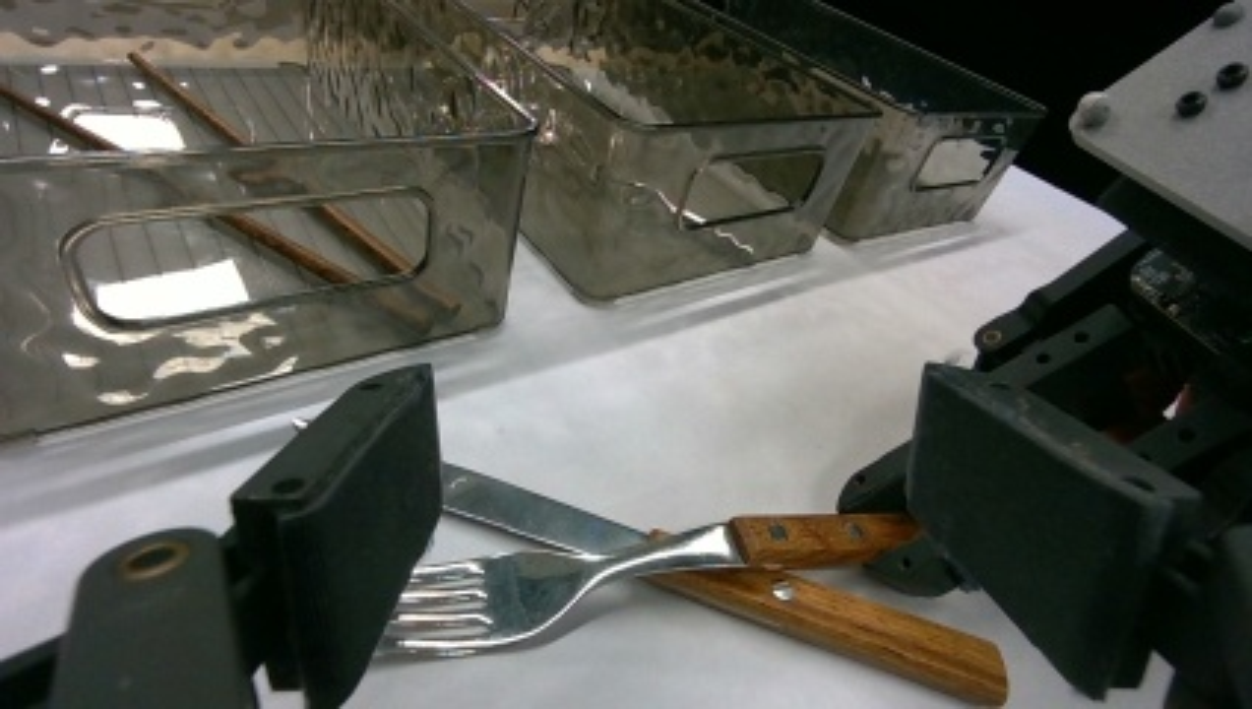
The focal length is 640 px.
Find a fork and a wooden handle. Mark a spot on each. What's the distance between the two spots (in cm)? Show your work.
Fork: at (479, 604), depth ≈ 15.4 cm
Wooden handle: at (801, 539), depth ≈ 16.7 cm
Offset across the image ≈ 8.2 cm
Depth offset = 16.7 - 15.4 = 1.3 cm
Total distance = sqrt(offset across the image^2 + depth offset^2) = sqrt(8.2^2 + 1.3^2) = 8.3 cm
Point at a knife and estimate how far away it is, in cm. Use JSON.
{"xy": [937, 657], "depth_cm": 16.0}
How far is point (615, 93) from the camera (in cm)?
45.2
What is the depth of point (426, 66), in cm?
24.6
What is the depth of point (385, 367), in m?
0.208
